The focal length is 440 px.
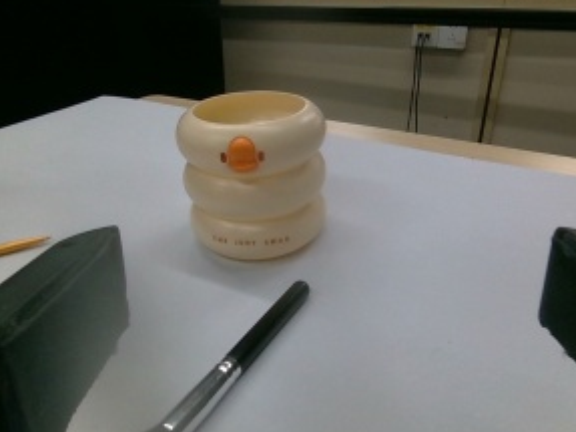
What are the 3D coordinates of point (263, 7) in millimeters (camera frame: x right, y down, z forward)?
(-71, -623, 1289)

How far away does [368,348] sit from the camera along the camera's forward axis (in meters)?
0.236

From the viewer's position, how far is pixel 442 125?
5.053 feet

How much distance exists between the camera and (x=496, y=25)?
3.351ft

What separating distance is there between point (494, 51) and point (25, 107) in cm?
141.7

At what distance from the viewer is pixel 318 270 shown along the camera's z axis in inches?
11.77

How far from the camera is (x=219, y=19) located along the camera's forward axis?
138.8 centimetres

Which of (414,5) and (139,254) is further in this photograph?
(414,5)

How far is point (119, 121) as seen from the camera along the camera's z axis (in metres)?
0.602

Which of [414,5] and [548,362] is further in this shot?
[414,5]

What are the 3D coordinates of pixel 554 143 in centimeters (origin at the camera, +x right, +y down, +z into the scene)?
(87.1, -23.6, 139.6)

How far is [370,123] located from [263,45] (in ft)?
1.758

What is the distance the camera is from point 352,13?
116.3cm

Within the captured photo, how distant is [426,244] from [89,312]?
0.918 ft

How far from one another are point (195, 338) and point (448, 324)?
145mm

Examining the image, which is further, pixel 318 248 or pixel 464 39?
pixel 464 39

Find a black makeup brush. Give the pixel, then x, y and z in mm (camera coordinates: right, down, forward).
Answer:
(227, 368), at (-30, 76, 217)

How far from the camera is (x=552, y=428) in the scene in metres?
0.191
